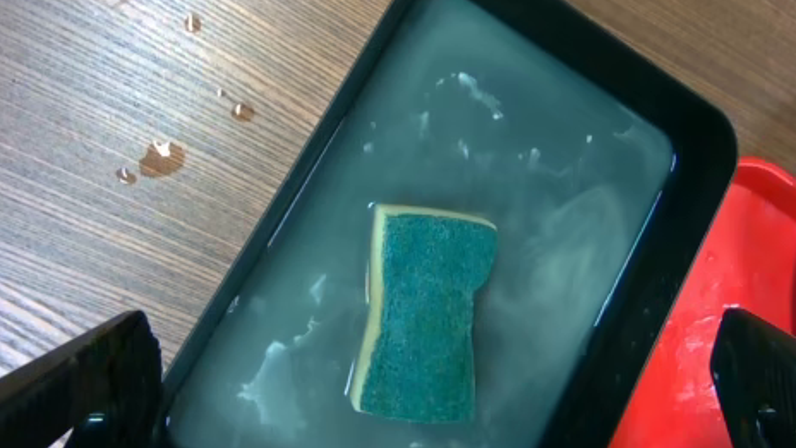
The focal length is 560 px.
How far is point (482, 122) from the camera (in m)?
0.289
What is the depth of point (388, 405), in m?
0.241
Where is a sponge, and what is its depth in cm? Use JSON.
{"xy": [428, 314], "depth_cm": 24.7}
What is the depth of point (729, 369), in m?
0.090
